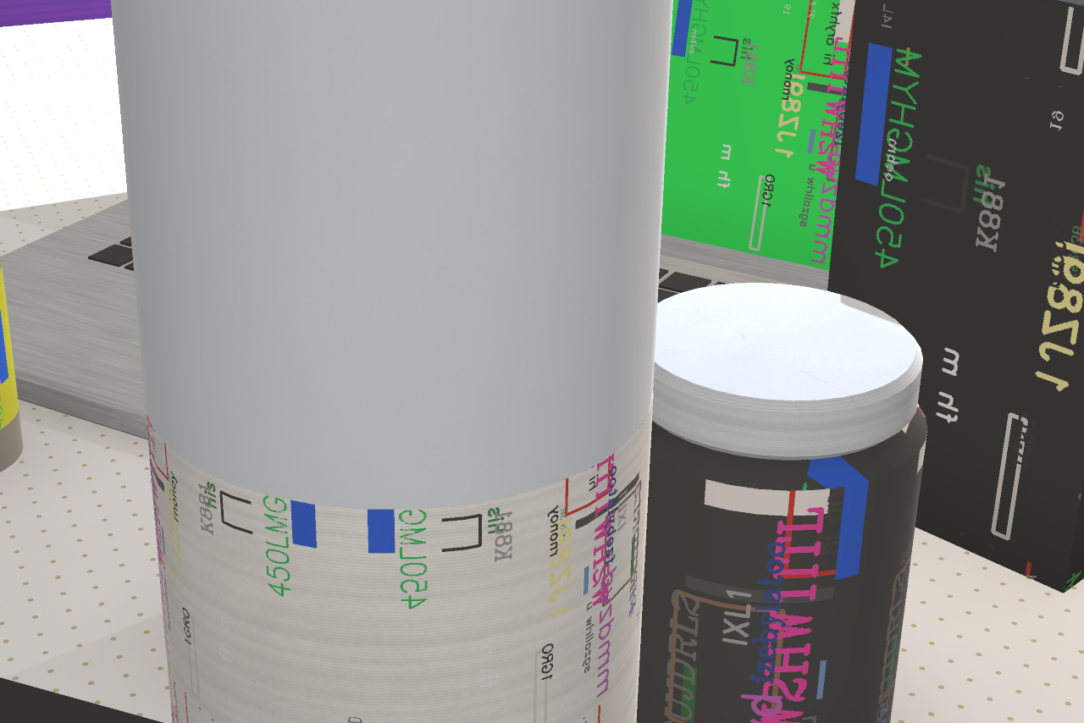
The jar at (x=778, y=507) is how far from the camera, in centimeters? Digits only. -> 40.5
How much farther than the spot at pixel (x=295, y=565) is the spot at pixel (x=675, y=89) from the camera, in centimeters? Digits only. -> 44.4
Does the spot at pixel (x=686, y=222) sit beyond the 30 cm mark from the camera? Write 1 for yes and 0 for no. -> 1
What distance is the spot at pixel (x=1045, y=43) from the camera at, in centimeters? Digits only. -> 49.2
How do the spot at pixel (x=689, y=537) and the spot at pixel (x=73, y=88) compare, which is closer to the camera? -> spot at pixel (x=689, y=537)
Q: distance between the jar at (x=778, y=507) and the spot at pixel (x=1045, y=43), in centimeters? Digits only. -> 17.0
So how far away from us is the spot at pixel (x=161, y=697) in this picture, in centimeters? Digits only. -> 48.9
